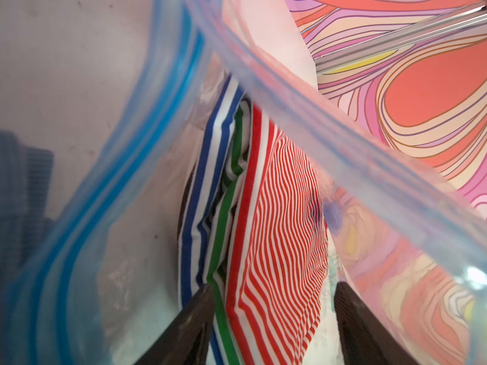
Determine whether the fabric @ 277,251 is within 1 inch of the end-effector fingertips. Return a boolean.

false

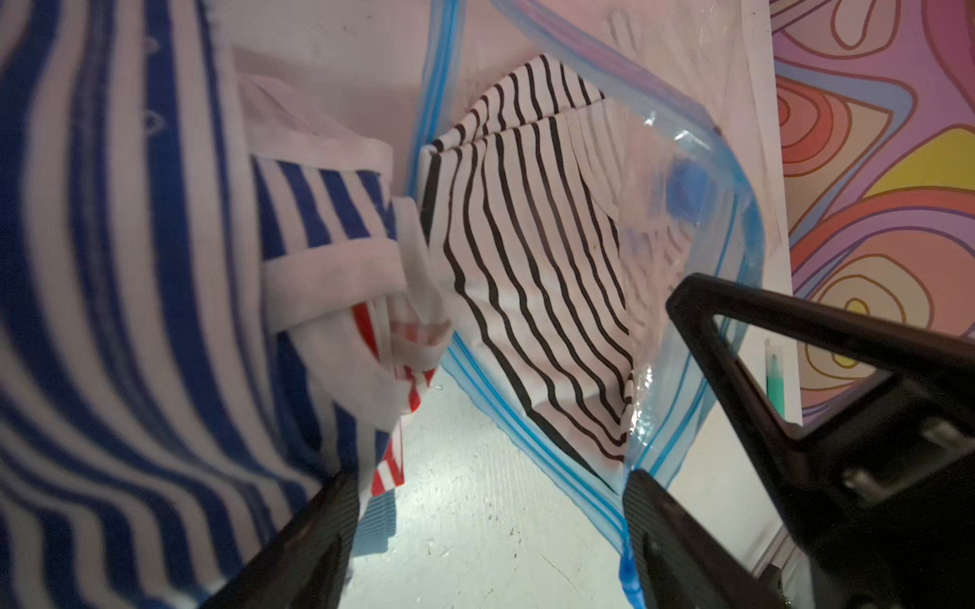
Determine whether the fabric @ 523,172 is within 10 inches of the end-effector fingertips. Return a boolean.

true

